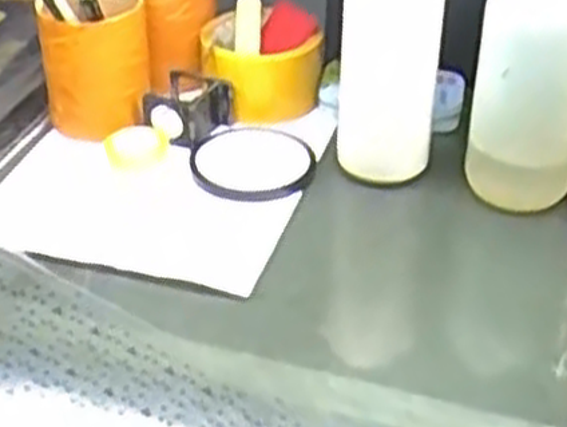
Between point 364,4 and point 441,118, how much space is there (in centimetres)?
13.5

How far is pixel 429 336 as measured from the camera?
804mm

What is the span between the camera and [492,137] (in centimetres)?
70.2

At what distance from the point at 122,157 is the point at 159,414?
0.349 m

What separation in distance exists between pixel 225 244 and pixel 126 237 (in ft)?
0.269

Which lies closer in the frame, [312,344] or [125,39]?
[312,344]

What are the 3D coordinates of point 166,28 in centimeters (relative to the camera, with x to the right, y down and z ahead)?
(-9.4, -14.8, 82.7)

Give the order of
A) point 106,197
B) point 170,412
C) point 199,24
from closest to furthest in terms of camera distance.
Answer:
point 170,412 < point 106,197 < point 199,24

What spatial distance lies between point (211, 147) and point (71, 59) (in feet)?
0.405

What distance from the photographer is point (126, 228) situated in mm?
771

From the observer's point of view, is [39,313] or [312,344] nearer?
[39,313]

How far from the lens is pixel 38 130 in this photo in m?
0.800

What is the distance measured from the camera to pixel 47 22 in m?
0.755

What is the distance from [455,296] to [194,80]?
0.262m

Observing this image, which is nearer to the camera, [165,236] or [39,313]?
[39,313]

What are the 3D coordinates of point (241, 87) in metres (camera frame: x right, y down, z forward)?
(-0.033, -0.097, 0.800)

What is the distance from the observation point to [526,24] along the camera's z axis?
26.40 inches

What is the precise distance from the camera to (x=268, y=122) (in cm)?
82.6

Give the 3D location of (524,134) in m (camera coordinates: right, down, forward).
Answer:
(0.158, -0.052, 0.699)

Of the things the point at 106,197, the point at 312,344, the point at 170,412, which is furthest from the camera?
the point at 106,197

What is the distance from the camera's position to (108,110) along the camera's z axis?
0.797 meters

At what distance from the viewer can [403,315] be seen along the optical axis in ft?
2.601

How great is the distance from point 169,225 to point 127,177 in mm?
52
